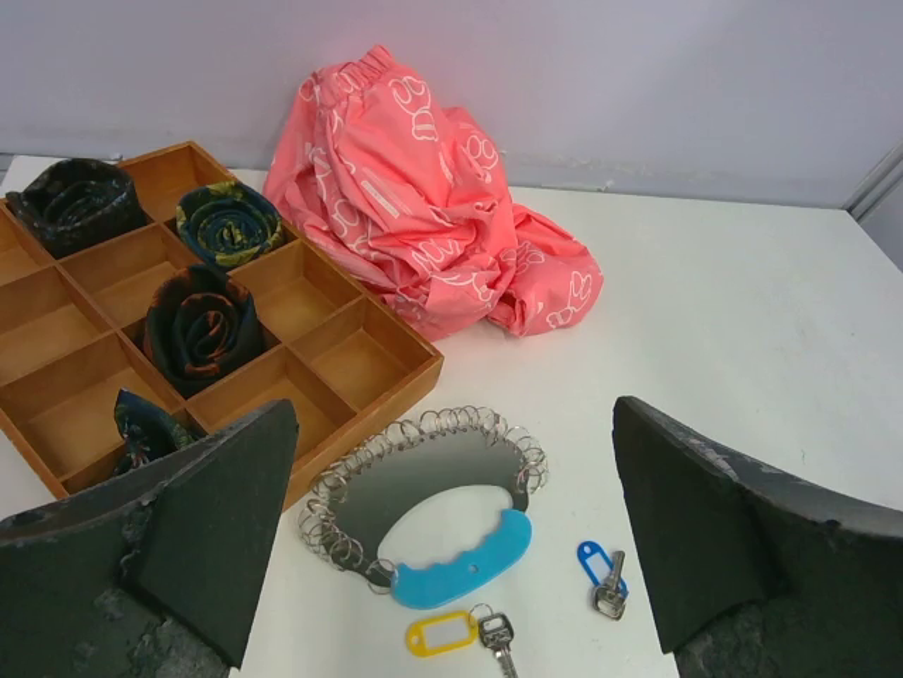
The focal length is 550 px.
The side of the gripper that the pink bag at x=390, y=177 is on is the left.
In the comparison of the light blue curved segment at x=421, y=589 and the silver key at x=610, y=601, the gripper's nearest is the light blue curved segment.
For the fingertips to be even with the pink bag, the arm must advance 334 mm.
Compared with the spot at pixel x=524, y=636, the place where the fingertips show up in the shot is higher.
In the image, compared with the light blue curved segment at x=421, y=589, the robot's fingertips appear higher.
